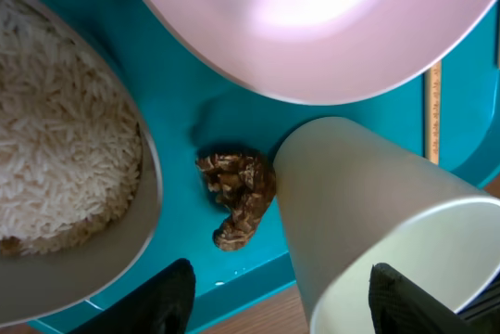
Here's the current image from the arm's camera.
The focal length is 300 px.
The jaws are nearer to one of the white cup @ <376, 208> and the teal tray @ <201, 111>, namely the white cup.
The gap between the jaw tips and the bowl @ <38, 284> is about 9.6cm.
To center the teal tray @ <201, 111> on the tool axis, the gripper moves 3.6cm left and 3.5cm up.
